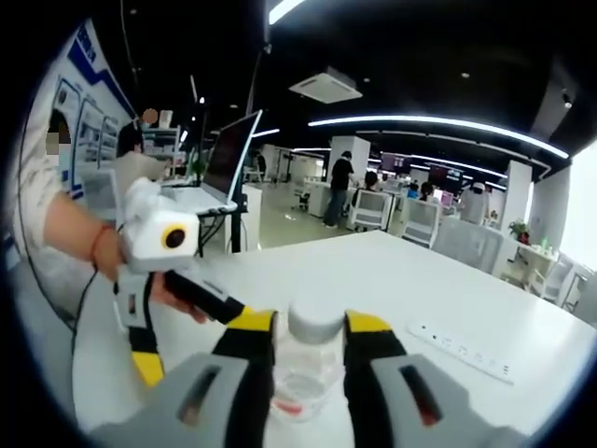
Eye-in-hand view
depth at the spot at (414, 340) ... 0.27 m
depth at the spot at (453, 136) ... 3.63 m
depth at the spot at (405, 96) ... 2.62 m
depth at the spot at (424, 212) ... 2.17 m
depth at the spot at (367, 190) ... 2.65 m
